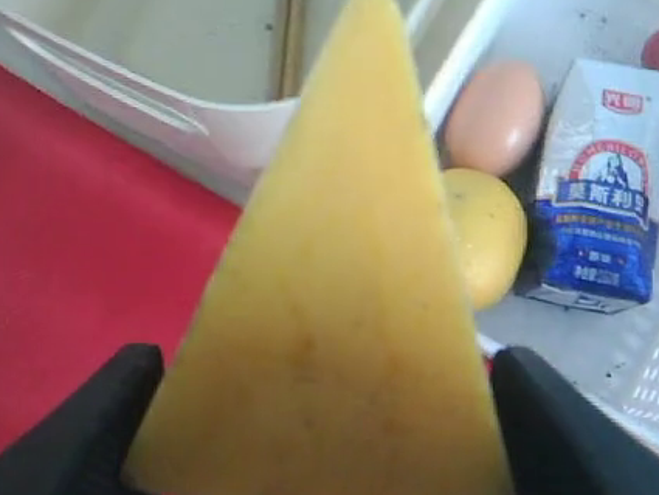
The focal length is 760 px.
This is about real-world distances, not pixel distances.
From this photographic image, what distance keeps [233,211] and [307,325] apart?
0.26 meters

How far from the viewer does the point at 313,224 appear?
0.10 m

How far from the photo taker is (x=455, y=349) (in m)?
0.10

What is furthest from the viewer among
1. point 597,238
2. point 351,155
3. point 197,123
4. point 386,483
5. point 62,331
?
point 62,331

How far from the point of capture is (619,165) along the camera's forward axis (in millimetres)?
313

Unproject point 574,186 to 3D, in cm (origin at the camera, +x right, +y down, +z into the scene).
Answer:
(10.1, -2.5, 31.5)

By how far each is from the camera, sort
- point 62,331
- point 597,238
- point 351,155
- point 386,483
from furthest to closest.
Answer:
point 62,331 > point 597,238 > point 351,155 > point 386,483

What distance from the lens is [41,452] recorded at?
86mm

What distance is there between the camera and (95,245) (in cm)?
34.9

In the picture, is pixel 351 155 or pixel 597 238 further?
pixel 597 238

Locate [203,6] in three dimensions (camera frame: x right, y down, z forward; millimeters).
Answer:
(-64, -122, 380)

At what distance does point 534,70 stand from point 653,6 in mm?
87

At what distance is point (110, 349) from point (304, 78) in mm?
156

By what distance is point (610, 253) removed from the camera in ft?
1.00

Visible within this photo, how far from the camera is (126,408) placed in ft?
0.33

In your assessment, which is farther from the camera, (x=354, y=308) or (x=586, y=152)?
(x=586, y=152)

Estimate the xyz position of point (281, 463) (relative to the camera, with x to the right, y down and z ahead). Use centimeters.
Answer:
(-0.5, 2.4, 8.8)

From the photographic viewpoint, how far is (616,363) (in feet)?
1.13

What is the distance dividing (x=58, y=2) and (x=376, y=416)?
32.9cm

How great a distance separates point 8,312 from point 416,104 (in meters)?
0.29

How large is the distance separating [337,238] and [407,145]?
1.6 centimetres

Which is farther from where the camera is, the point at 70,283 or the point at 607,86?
the point at 70,283

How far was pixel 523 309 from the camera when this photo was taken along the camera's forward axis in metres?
0.35
